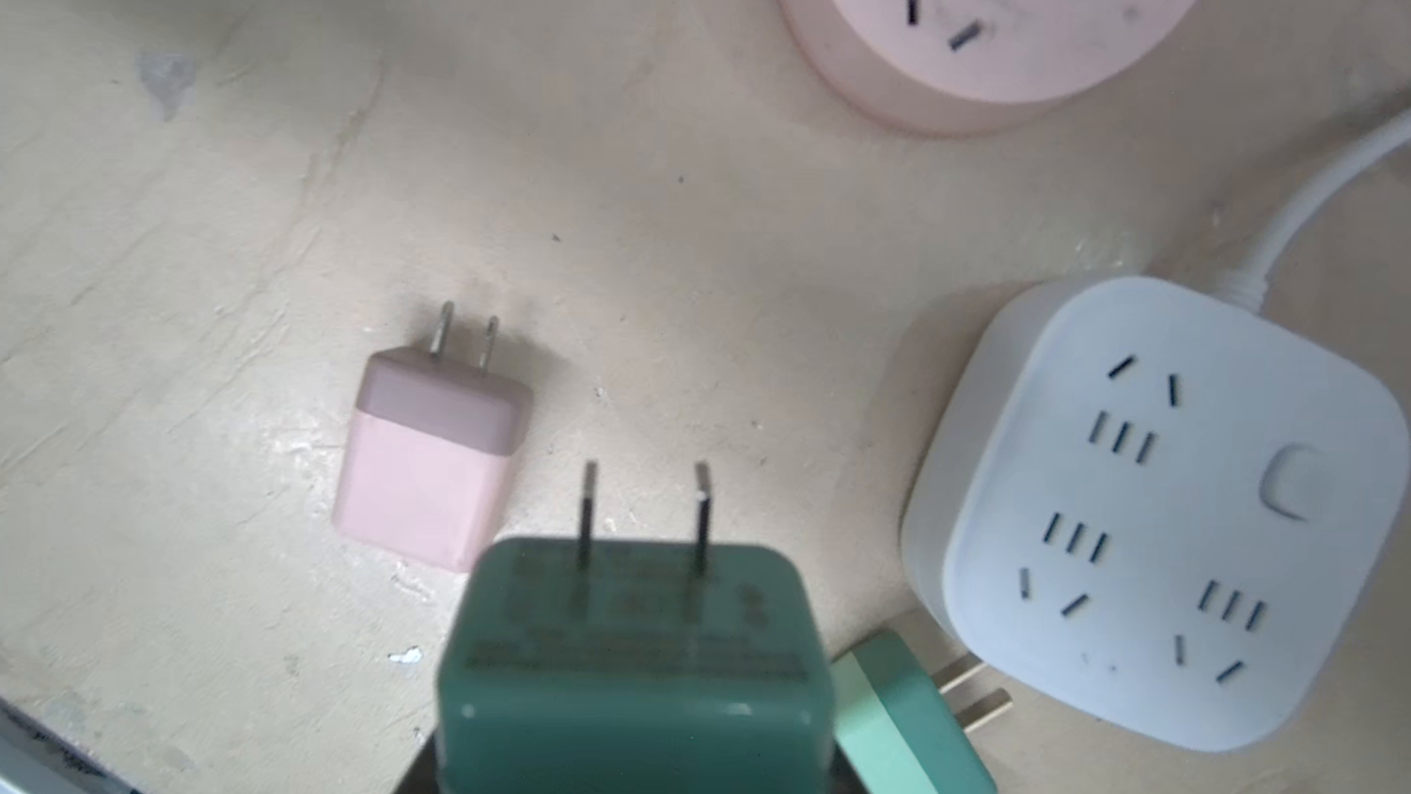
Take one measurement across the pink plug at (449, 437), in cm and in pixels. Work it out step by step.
Actual size: about 4.1 cm
Opposite edges: (353, 411), (516, 455)
Apparent size = sqrt((516 - 353)^2 + (455 - 411)^2) = 169 px
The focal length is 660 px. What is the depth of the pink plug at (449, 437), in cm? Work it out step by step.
Distance = focal length * actual size / apparent size = 660 * 4.1 / 169 = 16.0 cm
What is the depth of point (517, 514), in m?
0.193
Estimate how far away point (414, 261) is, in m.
0.188
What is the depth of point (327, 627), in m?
0.197
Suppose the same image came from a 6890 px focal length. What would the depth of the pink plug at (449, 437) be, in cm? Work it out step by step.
Distance = focal length * actual size / apparent size = 6890 * 4.1 / 169 = 167.2 cm
